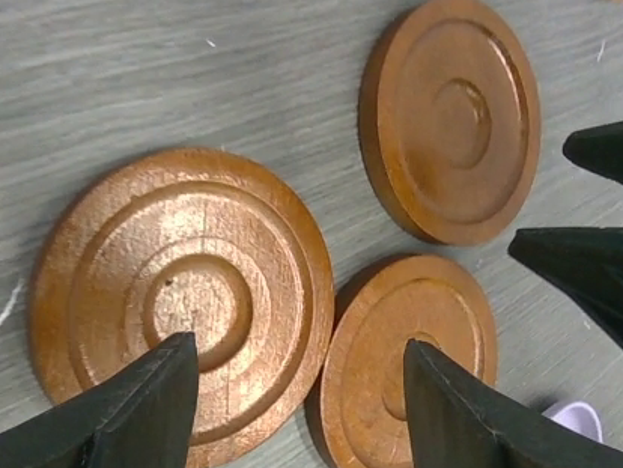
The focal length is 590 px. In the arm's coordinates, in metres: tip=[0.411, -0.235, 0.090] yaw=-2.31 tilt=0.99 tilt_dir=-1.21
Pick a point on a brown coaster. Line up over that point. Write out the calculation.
Brown coaster: at (191, 240)
Going straight down, the gripper lands at: (191, 321)
Error right in the image ≈ -0.002 m
Error up in the image ≈ 0.027 m
Image right, in the arm's axes = (cos(yaw), sin(yaw)) = (cos(-2.31), sin(-2.31)) = (-0.674, -0.739)
Image up, in the arm's axes = (-sin(yaw), cos(yaw)) = (0.739, -0.674)
Move = error right × image right + error up × image up = -0.002 × (-0.674, -0.739) + 0.027 × (0.739, -0.674) = (0.021, -0.017) m
New position = tip + move = (0.411, -0.235) + (0.021, -0.017) = (0.432, -0.252) m
Distance to move = √(0.021² + (-0.017)²) = 0.027 m
Lined up already (within 0.02 m)? 0.027 ≥ 0.02, so no
